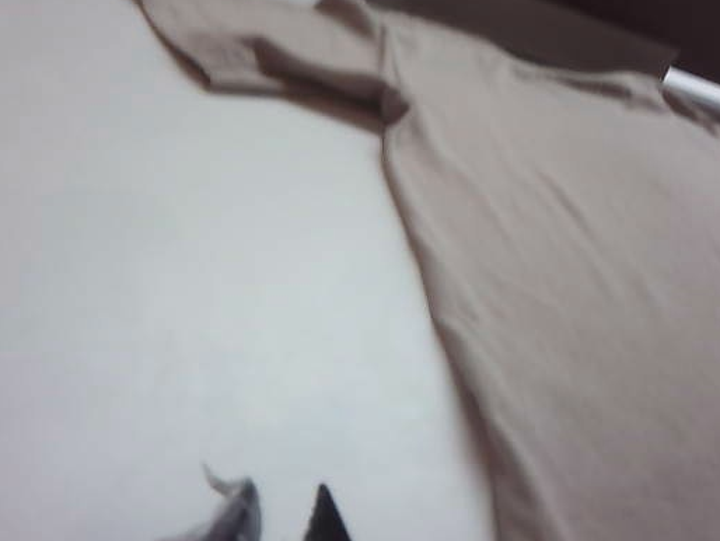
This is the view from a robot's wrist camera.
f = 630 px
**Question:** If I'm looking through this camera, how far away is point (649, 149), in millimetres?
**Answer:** around 613 millimetres

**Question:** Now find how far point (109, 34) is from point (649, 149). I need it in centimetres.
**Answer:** around 48.5 centimetres

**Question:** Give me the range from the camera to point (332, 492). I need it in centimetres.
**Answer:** around 23.2 centimetres

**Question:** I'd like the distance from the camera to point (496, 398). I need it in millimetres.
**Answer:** around 293 millimetres

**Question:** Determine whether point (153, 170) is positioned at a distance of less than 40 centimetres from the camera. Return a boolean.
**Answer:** true

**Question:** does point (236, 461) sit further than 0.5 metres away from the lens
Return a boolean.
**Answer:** false

